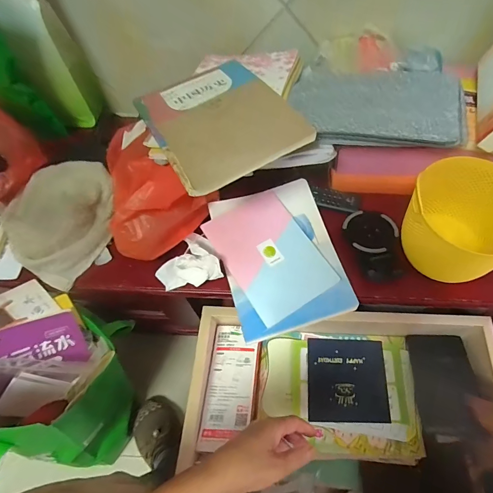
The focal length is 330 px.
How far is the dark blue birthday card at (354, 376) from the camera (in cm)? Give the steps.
Edge pixels: (349, 339), (349, 423)
Actual size ≈ 15.7 cm
Apparent size = 423 − 339 = 84 px
Distance = focal length × actual size / apparent size = 330 × 15.7 / 84 = 61.7 cm
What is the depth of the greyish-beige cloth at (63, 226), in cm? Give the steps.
Edge pixels: (65, 161), (65, 292)
Actual size ≈ 22.0 cm
Apparent size = 292 − 161 = 131 px
Distance = focal length × actual size / apparent size = 330 × 22.0 / 131 = 55.4 cm
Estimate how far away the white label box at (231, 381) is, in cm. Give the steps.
Edge pixels: (235, 325), (214, 451)
Actual size ≈ 22.6 cm
Apparent size = √((235 − 214)² + (451 − 325)²) = 128 px
Distance = focal length × actual size / apparent size = 330 × 22.6 / 128 = 58.3 cm
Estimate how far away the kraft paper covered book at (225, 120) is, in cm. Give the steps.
Edge pixels: (168, 161), (286, 100)
Actual size ≈ 19.5 cm
Apparent size = √((286 − 168)² + (161 − 100)²) = 133 px
Distance = focal length × actual size / apparent size = 330 × 19.5 / 133 = 48.4 cm
